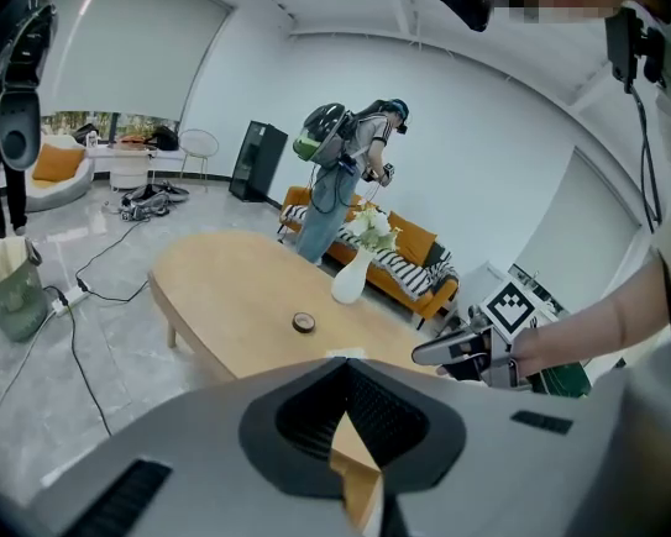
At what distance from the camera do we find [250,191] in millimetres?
2357

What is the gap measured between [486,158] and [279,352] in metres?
2.305

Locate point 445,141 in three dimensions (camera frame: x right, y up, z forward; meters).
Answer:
(1.113, 1.317, 1.520)

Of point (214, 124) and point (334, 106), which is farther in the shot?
point (214, 124)

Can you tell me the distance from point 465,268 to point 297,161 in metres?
2.486

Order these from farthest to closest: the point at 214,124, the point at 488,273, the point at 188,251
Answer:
the point at 214,124 > the point at 488,273 > the point at 188,251

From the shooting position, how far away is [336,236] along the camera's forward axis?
154.9cm

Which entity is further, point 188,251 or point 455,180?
point 455,180

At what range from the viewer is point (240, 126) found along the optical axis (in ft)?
7.648

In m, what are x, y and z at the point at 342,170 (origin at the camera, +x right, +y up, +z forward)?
(0.041, 0.594, 1.058)

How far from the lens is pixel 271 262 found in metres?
0.645

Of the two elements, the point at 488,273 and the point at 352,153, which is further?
the point at 488,273

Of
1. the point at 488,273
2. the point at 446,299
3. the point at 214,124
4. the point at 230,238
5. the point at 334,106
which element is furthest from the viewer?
the point at 214,124

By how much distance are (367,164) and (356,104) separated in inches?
56.84

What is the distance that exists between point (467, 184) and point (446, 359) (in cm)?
201.6

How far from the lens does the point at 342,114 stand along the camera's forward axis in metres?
0.912

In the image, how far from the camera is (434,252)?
5.704ft

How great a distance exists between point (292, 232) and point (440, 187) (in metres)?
1.697

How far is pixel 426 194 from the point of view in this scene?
5.738 feet

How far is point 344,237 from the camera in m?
1.556

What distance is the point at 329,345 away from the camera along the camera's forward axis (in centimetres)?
44.8

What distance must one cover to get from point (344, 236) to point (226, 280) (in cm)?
118.6

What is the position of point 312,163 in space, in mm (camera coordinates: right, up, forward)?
(-315, 1377, 2258)
